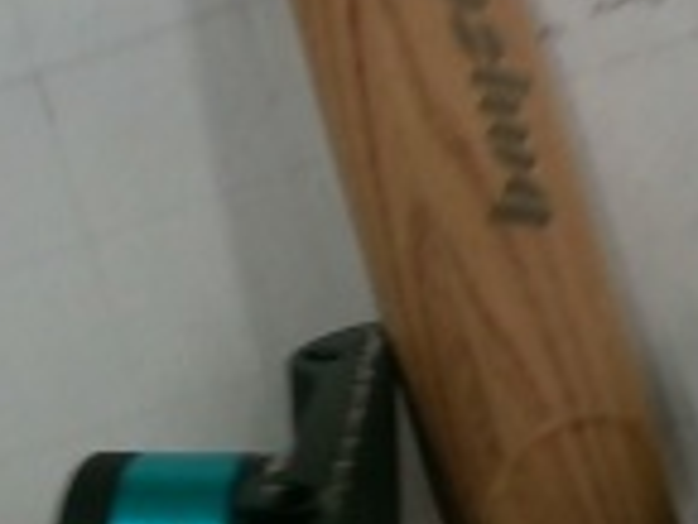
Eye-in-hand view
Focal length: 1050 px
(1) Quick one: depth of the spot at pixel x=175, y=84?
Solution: About 12.1 cm.
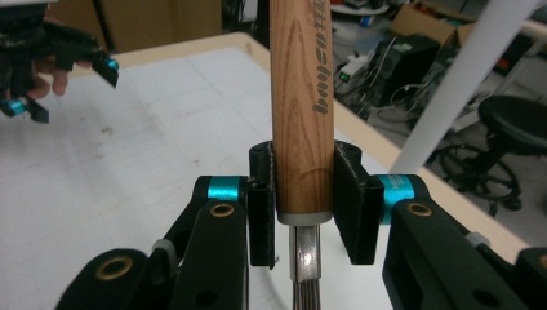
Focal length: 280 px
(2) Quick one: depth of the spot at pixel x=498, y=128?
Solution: About 99.6 cm.
